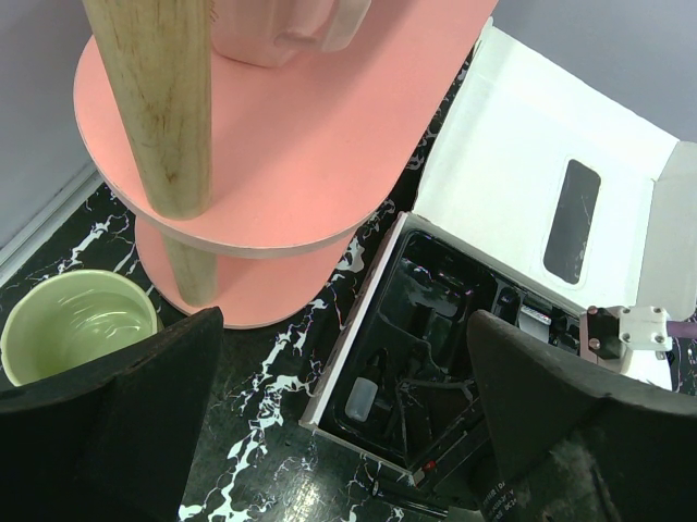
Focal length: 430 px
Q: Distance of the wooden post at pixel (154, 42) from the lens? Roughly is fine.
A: 110 millimetres
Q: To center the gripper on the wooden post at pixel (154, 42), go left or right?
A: left
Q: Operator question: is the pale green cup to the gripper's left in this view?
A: yes
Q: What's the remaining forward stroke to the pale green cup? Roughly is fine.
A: 94 millimetres
